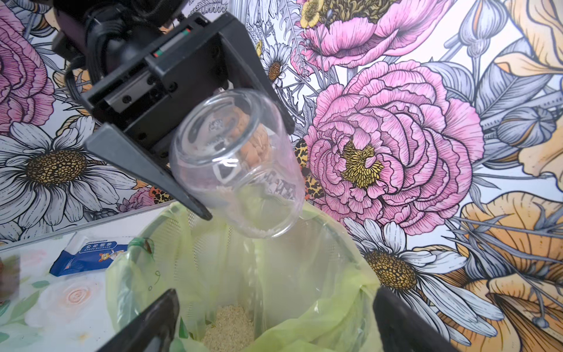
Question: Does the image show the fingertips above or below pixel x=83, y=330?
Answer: above

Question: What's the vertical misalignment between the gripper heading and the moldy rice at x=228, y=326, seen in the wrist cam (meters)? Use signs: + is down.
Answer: 0.270

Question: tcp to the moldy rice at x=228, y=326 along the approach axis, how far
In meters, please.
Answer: 0.139

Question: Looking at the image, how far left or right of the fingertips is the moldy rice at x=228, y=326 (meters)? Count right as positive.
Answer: -0.086

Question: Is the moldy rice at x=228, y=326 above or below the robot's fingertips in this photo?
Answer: below

